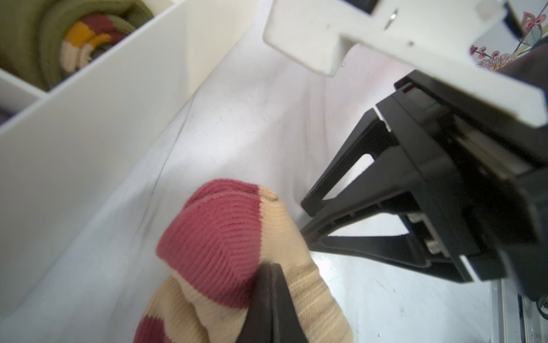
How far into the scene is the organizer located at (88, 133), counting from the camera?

7.8 centimetres

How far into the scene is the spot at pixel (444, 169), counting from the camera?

6.2 centimetres

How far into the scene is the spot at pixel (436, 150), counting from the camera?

6.7 centimetres

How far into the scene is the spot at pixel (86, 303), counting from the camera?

9.3 centimetres

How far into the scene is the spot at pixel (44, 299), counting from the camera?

8.8 centimetres

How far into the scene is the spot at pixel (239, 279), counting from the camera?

7.9 centimetres

